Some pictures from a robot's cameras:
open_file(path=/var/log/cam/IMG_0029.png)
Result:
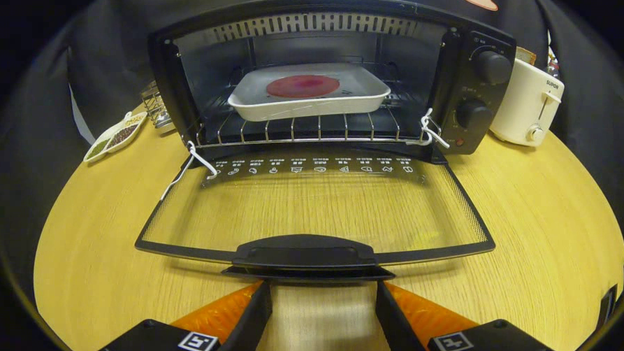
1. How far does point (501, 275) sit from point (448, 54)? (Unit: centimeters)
Approximately 21.4 centimeters.
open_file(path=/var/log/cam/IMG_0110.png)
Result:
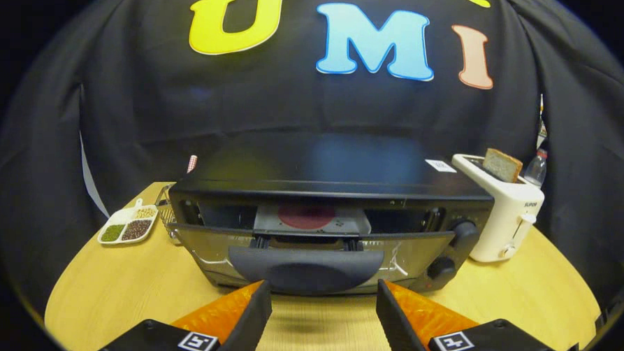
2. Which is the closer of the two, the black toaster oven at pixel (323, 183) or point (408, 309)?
Point (408, 309).
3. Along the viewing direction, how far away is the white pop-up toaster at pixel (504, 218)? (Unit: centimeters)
Approximately 24.0 centimeters.
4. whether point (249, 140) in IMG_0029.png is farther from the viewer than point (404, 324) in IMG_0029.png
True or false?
True.
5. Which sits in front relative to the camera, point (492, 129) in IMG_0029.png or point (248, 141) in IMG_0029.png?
Point (248, 141) in IMG_0029.png.
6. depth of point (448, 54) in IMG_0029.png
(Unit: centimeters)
Approximately 14.1 centimeters.
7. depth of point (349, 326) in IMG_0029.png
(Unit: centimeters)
Approximately 11.2 centimeters.
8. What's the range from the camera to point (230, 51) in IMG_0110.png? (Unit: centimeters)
Approximately 55.2 centimeters.
